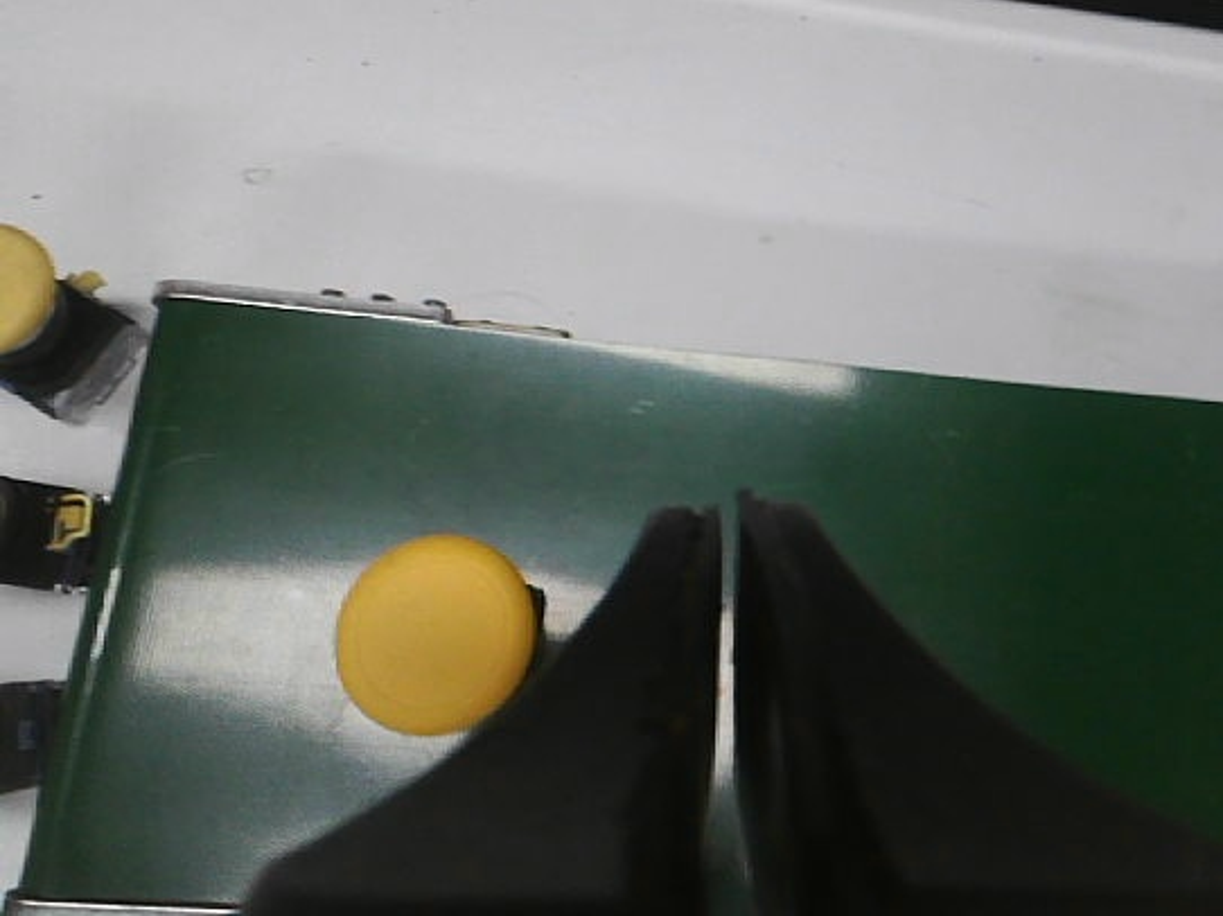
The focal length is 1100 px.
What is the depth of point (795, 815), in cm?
8.0
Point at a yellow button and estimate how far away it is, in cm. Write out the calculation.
Pixel: (28, 271)
Opposite edges: (28, 233), (28, 341)
Size in the image = 341 − 233 = 108 px
True size ≈ 2.8 cm
Distance from the camera = focal length × true size / size in the image = 1100 × 2.8 / 108 = 28.5 cm
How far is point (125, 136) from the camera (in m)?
0.38
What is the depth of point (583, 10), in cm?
41.7
